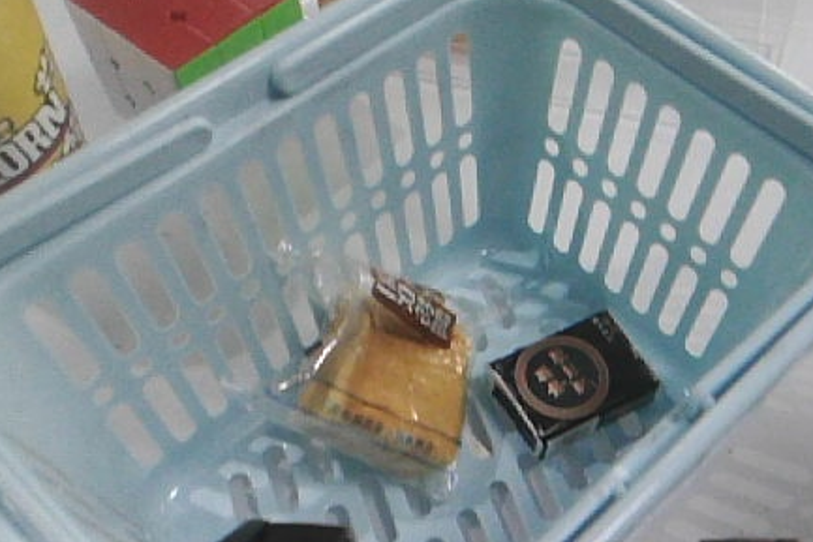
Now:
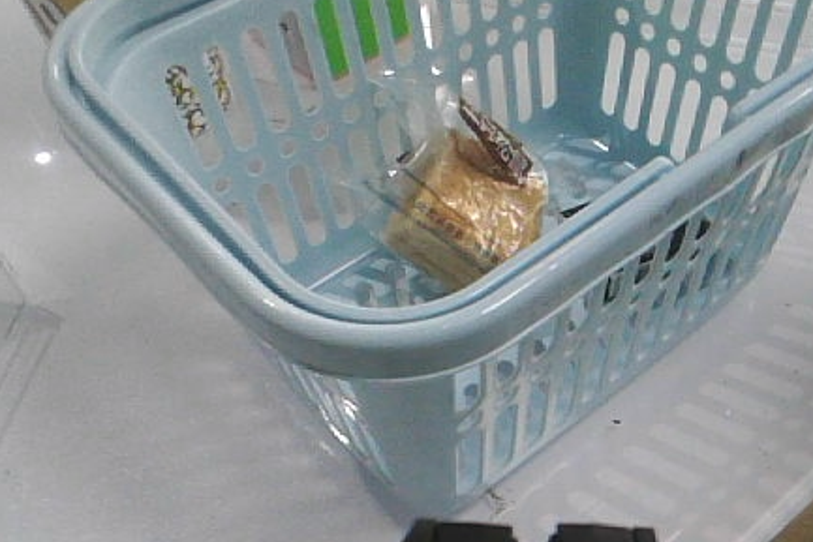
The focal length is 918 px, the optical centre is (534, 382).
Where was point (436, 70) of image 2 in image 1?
[346, 224]
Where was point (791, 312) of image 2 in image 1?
[734, 458]
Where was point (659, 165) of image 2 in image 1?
[618, 480]
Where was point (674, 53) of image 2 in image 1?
[610, 194]
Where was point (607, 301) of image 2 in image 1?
hidden
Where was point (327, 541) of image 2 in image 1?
out of view
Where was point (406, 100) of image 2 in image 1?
[313, 260]
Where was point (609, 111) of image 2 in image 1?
[537, 229]
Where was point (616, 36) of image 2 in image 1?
[545, 164]
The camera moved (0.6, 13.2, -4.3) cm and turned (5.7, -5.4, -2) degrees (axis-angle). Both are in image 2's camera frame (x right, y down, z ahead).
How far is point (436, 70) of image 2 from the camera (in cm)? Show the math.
Match in image 1: (346, 224)
Lens distortion: small
With the camera's turn undone = (346, 224) rotated by (-5.7, 5.4, 2) degrees = (440, 314)
Shift in y = 314 − 70 = 244 px
Pixels from centre = 314 − 382 = -68 px
Depth = (focal length × move down − pixels from centre × move ahead) ÷ shift = (918 × 13.2 − (-68) × (-4.3)) ÷ 244 = (12117.6 − 292.4) ÷ 244 = 11825.2 ÷ 244 = 48.5 cm
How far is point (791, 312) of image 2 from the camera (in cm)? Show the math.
Match in image 1: (734, 458)
Lens distortion: small
With the camera's turn undone = (734, 458) rotated by (-5.7, 5.4, 2) degrees = (826, 563)
Shift in y = 563 − 312 = 251 px
Pixels from centre = 563 − 382 = 181 px
Depth = (focal length × move down − pixels from centre × move ahead) ÷ shift = (918 × 13.2 − 181 × (-4.3)) ÷ 251 = (12117.6 − (-778.3)) ÷ 251 = 12895.9 ÷ 251 = 51.4 cm
